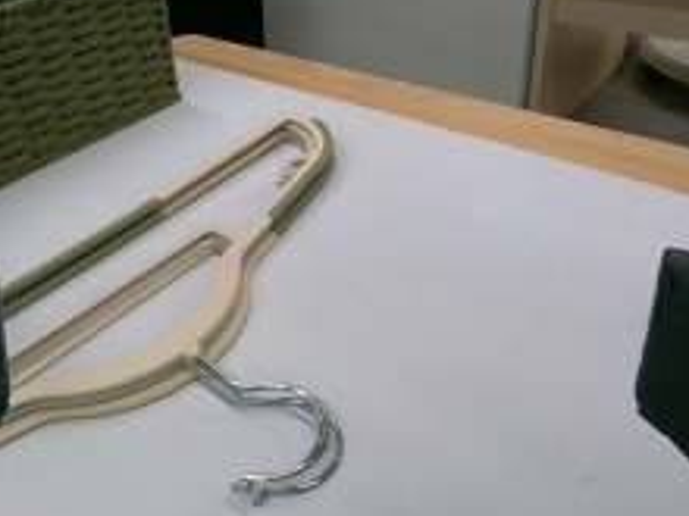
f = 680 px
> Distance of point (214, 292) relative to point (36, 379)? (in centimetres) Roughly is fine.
10 cm
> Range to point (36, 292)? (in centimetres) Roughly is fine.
37 cm
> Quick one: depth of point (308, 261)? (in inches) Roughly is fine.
15 in
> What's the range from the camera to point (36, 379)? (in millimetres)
315 mm
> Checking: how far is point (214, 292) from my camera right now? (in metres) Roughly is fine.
0.36 m
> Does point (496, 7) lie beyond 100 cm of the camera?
yep
